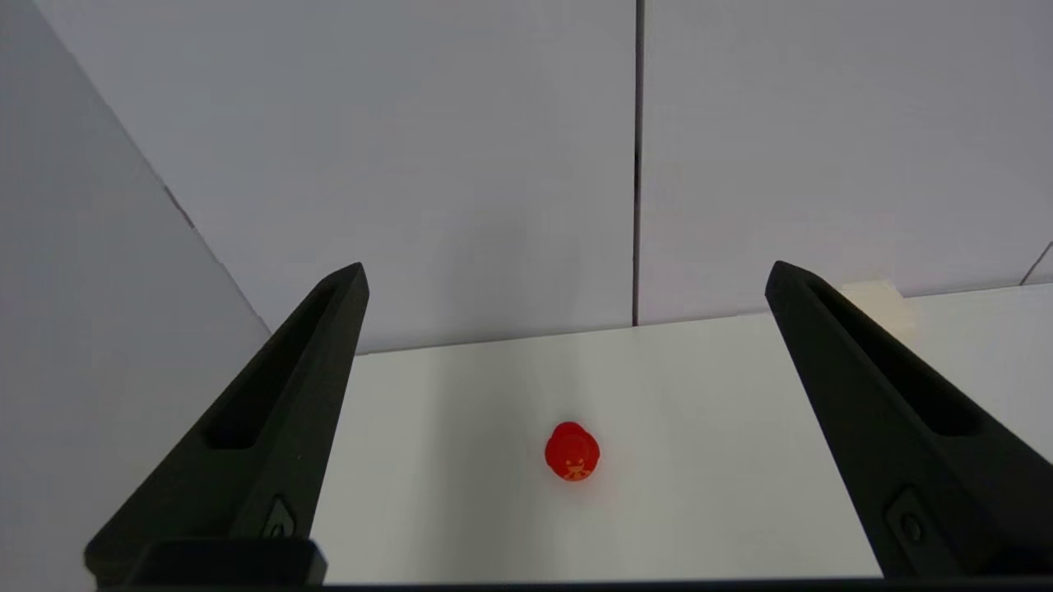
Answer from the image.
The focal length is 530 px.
Could you tell me whether the duck at (x=572, y=450) would fit into a gap 10cm wide? (Y/N) Answer: Y
